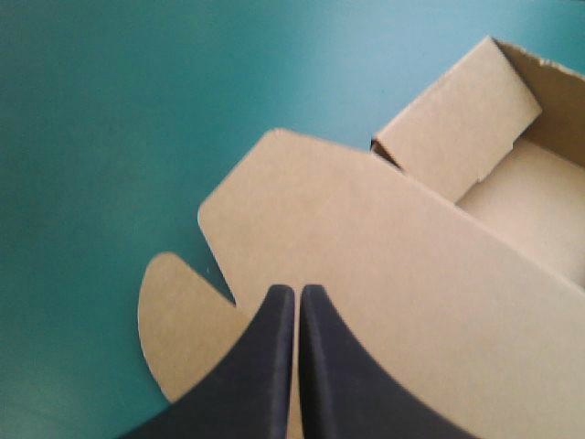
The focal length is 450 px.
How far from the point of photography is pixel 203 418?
63 millimetres

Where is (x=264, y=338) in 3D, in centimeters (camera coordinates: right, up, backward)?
(-0.5, -2.8, -9.0)

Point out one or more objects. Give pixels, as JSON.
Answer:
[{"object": "lid", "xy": [366, 257]}, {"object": "tray", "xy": [521, 196]}]

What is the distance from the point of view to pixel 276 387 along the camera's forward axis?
73 millimetres

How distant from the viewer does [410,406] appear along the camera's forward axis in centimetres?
6.9

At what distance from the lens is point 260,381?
74mm

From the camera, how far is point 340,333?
94mm

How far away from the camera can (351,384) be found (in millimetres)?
75

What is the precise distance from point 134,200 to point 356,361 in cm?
40.2

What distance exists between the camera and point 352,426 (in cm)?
6.2

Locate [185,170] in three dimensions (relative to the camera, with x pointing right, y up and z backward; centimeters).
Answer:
(-10.9, 2.8, -46.4)

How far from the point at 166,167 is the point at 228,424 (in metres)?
0.427

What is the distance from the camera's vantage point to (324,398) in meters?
0.071
